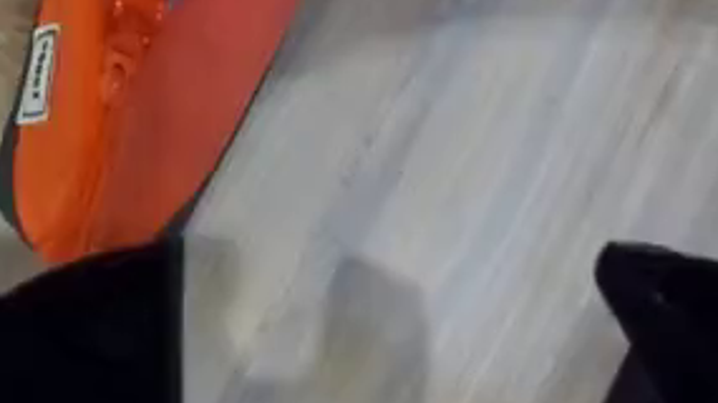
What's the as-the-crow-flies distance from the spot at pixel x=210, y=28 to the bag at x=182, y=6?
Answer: Approximately 0.019 meters
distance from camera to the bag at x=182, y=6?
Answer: Approximately 0.290 meters
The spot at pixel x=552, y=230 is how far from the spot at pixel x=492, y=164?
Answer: Approximately 0.040 meters
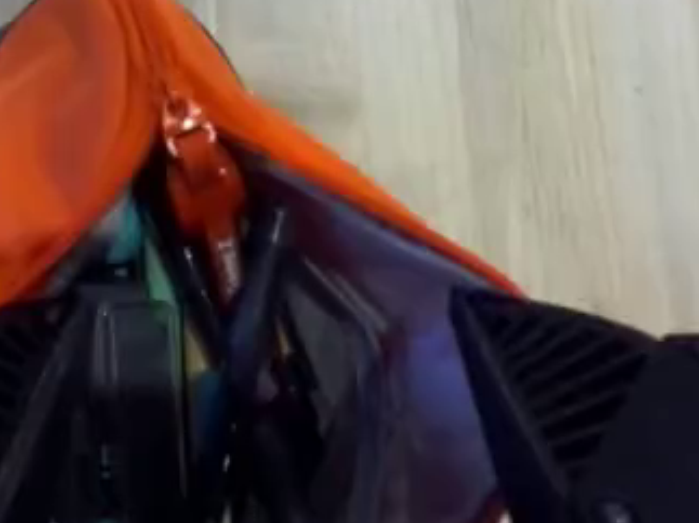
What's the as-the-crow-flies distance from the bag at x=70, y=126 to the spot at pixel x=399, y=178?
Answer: Approximately 0.134 meters
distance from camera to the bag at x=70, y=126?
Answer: Approximately 0.203 meters
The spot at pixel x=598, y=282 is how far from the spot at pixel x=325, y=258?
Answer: Approximately 0.168 meters
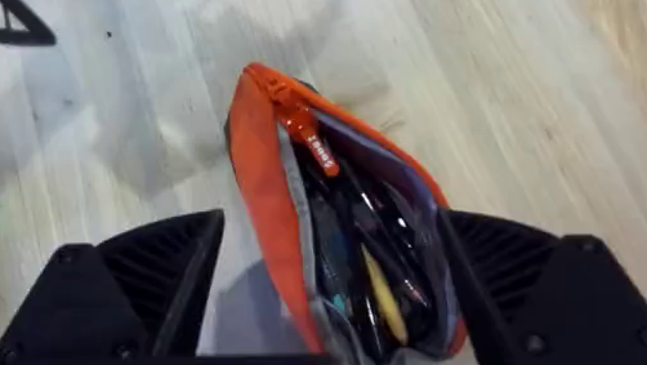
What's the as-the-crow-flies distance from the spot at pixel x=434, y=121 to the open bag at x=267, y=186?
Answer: Approximately 0.158 meters
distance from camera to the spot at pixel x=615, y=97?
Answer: Approximately 0.368 meters
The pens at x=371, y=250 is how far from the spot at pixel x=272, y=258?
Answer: Approximately 0.065 meters
